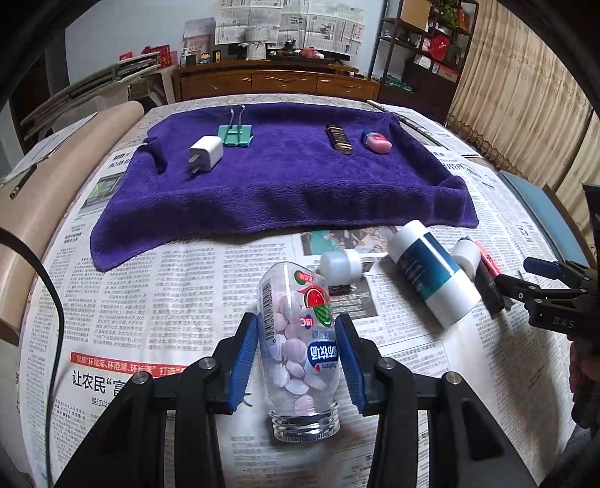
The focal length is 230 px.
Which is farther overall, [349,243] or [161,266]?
[349,243]

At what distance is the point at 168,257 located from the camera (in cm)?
15.1

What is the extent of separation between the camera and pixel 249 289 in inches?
5.65

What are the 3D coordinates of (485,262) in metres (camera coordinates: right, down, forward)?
(0.185, 0.001, 0.169)

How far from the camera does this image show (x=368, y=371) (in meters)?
0.069

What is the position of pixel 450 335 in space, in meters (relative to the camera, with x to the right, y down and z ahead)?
(0.113, 0.054, 0.135)

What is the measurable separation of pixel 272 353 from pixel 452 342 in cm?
13.1

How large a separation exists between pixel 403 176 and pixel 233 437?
0.946 feet

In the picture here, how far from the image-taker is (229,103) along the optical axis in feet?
1.214

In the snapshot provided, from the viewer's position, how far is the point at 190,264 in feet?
0.491

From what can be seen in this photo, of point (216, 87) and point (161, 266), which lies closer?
point (161, 266)

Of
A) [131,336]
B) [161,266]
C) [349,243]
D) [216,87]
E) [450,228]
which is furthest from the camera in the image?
[216,87]

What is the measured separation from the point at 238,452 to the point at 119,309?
0.119m

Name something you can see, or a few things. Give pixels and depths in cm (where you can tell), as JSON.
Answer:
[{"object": "clear candy bottle", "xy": [300, 345]}, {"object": "newspaper", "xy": [150, 285], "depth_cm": 13.5}, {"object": "blue-and-white bottle", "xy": [431, 274], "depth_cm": 13.1}, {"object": "purple towel", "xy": [270, 188], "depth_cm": 14.9}, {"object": "small white cap", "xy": [340, 266], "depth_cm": 13.8}]

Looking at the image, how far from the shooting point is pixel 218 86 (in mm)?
1431

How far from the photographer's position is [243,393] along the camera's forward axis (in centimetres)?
7.4

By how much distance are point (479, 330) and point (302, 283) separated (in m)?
0.158

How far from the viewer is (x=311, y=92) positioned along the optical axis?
5.329 ft
